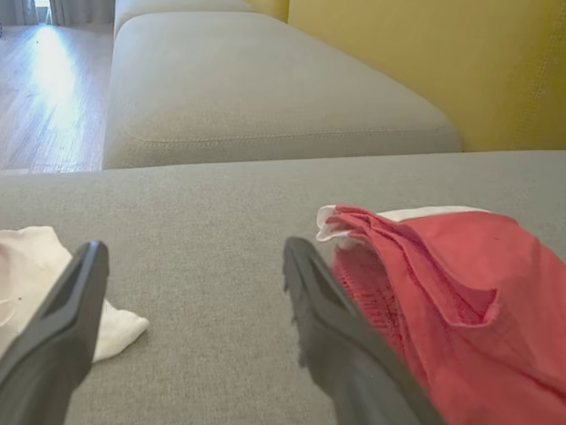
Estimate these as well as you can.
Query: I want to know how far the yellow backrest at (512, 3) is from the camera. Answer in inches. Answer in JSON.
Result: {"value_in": 28.2}
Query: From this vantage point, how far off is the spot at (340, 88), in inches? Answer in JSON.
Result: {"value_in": 31.1}
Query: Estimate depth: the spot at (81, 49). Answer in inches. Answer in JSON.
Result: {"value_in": 100.4}
